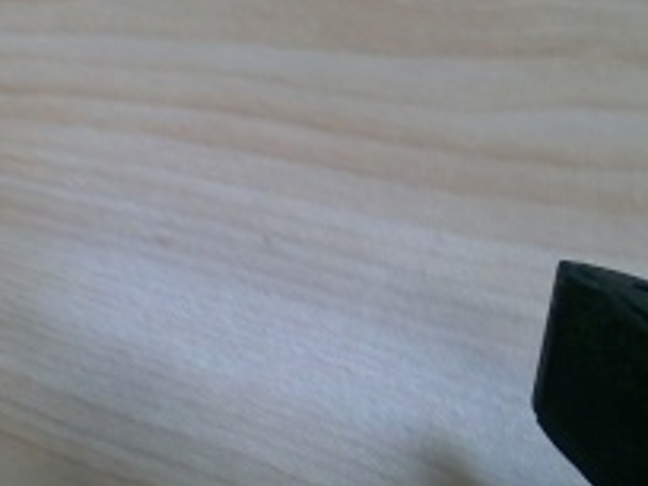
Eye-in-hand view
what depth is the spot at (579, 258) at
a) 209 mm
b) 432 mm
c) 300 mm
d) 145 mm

d) 145 mm

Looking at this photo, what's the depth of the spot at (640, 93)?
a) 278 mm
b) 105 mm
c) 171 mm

c) 171 mm

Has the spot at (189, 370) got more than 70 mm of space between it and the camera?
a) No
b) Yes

b) Yes

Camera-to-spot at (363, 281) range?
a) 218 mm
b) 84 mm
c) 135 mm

c) 135 mm

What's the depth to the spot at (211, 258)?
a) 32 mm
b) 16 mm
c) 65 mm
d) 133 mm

d) 133 mm

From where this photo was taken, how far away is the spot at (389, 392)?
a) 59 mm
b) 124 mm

b) 124 mm

